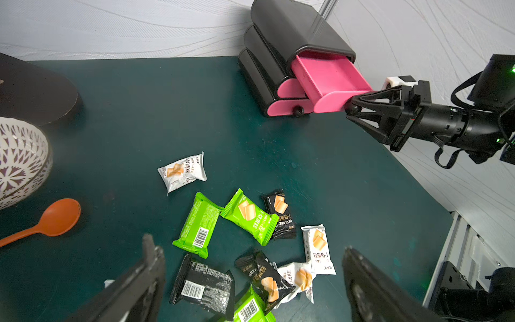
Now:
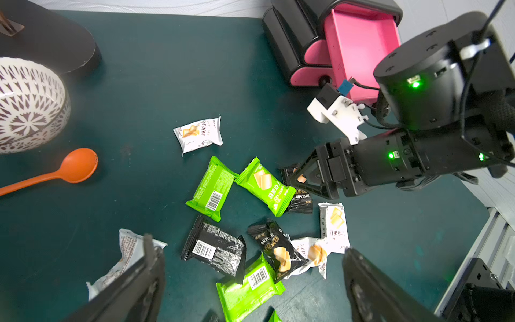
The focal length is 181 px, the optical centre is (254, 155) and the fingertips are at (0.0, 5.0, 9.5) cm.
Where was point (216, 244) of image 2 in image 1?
[205, 282]
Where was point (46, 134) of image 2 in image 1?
[27, 190]
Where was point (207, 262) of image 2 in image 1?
[197, 302]
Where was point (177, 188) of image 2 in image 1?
[163, 229]
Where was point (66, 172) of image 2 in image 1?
[47, 226]
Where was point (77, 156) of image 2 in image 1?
[58, 208]
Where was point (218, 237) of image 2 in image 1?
[206, 275]
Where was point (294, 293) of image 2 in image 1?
out of view
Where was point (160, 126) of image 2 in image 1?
[144, 167]
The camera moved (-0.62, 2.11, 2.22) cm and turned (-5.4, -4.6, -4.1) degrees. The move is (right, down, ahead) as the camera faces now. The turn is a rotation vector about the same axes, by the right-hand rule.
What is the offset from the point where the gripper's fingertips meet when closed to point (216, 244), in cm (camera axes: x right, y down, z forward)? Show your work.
In image 1: (205, 282)
Lens distortion: small
Without the rotation = (205, 282) rotated by (5.4, 4.6, 4.1) degrees = (215, 253)
Shift in y = 253 - 244 = 9 px, too small to triangulate
Depth by eye ≈ 22.4 cm
Right of the camera ≈ -4.7 cm
Down from the camera ≈ 10.3 cm
Offset = (right, down, depth) - fingertips = (-4.7, 10.3, 22.4) - (0.0, 5.0, 9.5) = (-4.7, 5.3, 12.9) cm
Between the fingers? no
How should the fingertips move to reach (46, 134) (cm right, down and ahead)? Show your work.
In image 1: (27, 190)
Lens distortion: small, but non-square pixels can throw off triangulation
Depth by eye ≈ 20.2 cm
Right of the camera ≈ -23.4 cm
Down from the camera ≈ -2.2 cm
Offset = (right, down, depth) - fingertips = (-23.4, -2.2, 20.2) - (0.0, 5.0, 9.5) = (-23.4, -7.2, 10.7) cm
Between the fingers? no
